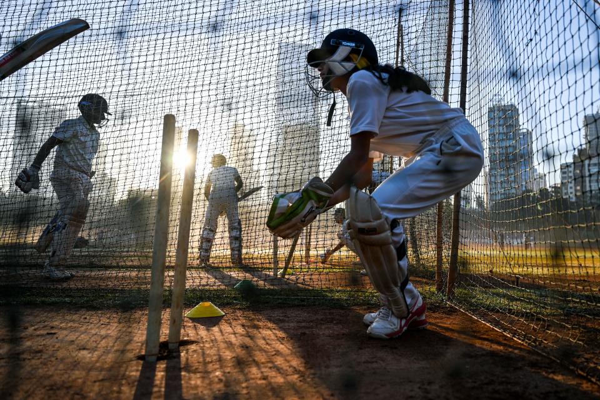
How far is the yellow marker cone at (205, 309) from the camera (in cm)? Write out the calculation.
Edge pixels: (185, 315), (224, 313)
True size ≈ 33.1 cm
Size in pixels = √((224 − 185)² + (315 − 313)²) = 39 px
Focal length ≈ 440 px
Distance from the camera = focal length × true size ÷ size in pixels = 440 × 33.1 ÷ 39 = 373.4 cm
